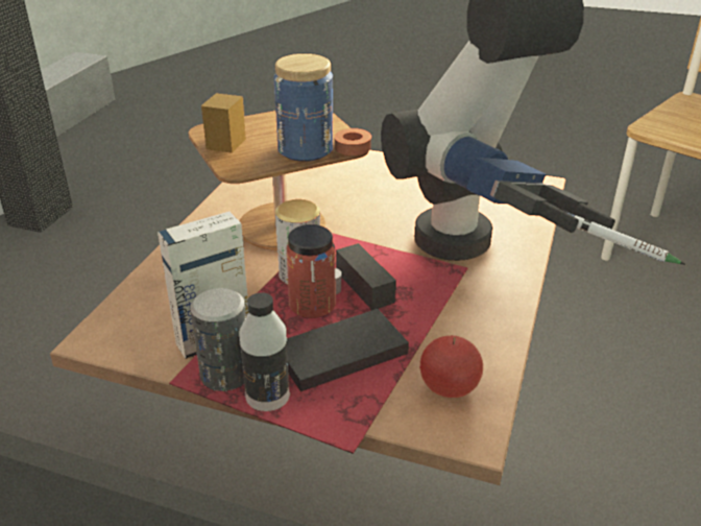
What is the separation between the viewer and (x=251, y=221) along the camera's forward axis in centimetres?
128.9

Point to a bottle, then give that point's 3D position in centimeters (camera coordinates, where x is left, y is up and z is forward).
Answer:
(264, 355), at (10.1, -10.9, 87.6)

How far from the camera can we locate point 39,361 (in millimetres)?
2057

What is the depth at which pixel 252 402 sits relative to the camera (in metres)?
0.93

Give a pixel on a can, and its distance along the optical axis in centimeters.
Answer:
[219, 337], 89.9 centimeters

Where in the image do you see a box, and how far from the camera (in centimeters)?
[200, 268], 94.5 centimeters

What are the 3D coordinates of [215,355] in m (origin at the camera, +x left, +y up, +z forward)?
(0.166, -0.114, 0.914)

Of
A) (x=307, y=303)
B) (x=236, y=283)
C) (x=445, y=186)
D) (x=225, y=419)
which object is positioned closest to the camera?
(x=236, y=283)

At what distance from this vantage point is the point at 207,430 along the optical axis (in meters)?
1.85

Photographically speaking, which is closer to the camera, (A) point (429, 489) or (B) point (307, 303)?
(B) point (307, 303)

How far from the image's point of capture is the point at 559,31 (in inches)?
36.14

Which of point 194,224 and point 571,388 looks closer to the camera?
point 194,224

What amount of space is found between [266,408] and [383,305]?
0.861 ft

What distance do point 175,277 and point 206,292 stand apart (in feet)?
0.14

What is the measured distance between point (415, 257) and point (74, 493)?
0.74 meters

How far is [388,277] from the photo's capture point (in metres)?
1.09

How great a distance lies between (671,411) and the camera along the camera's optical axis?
1.92 metres

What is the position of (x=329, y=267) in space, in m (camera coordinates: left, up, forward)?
(0.030, -0.007, 1.037)

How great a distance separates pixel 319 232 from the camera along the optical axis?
1041 millimetres

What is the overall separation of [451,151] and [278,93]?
0.27m

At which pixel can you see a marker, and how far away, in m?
(627, 241), 0.868 m
